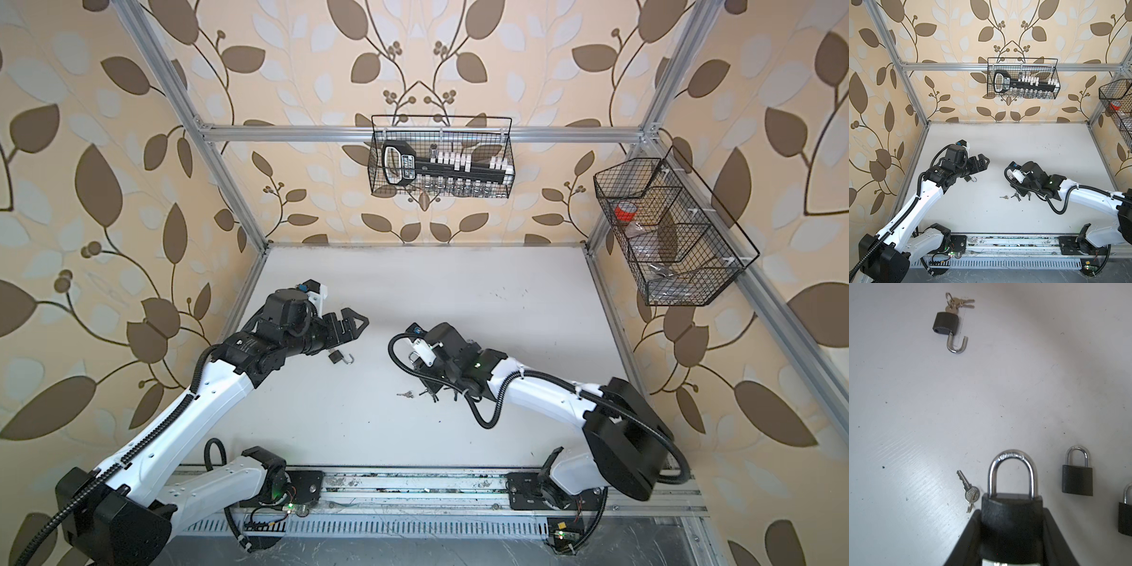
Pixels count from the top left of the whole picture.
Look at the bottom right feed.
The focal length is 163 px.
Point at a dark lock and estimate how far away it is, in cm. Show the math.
Location: (1077, 481)
Edges: (1062, 470), (1092, 470)
Size in pixels = 1092 - 1062 = 30 px
Actual size ≈ 3.4 cm
Depth = focal length * actual size / size in pixels = 163 * 3.4 / 30 = 18.5 cm
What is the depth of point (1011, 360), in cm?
23.5
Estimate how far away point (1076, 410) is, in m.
0.213
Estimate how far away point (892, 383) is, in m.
0.233
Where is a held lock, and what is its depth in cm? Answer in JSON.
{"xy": [1011, 535], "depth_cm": 7.8}
